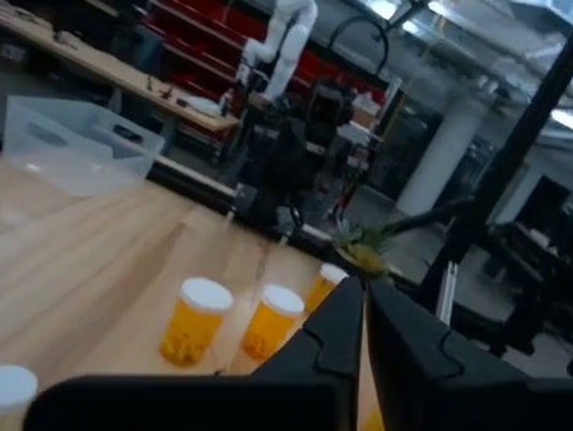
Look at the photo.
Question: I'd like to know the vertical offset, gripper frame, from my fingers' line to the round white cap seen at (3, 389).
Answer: Down by 85 mm

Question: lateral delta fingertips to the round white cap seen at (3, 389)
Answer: Left by 170 mm

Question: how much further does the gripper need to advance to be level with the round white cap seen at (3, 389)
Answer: 61 mm

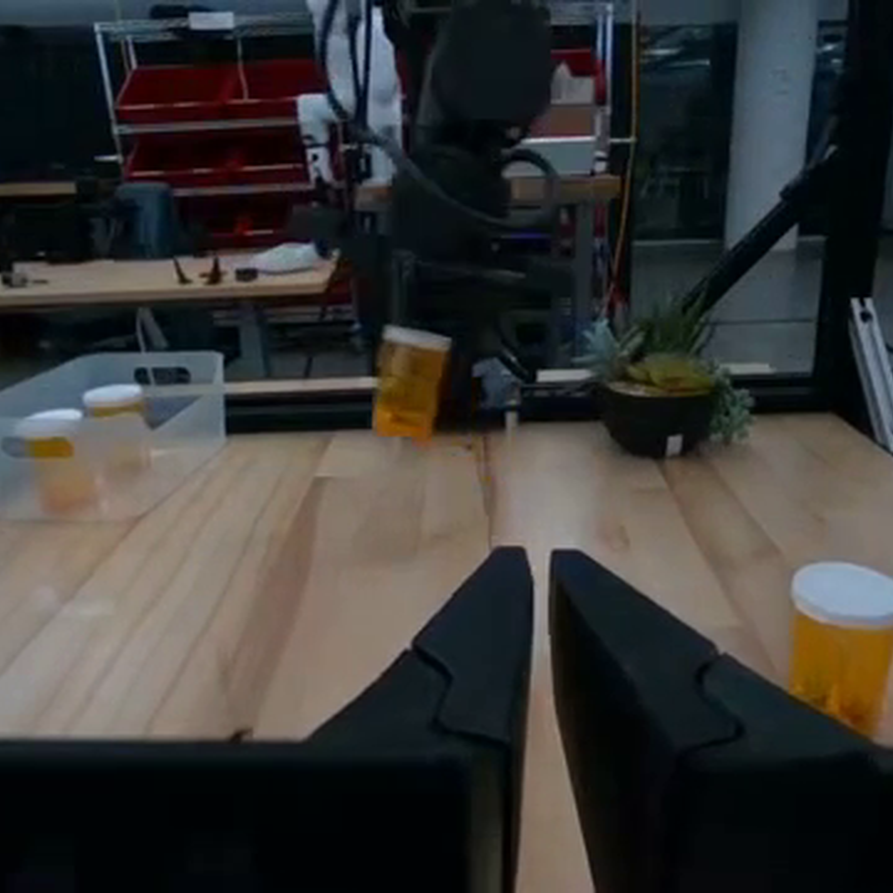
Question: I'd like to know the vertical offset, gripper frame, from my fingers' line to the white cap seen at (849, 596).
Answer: Down by 117 mm

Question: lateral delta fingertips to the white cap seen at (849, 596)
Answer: Right by 146 mm

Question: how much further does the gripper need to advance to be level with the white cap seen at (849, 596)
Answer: 200 mm

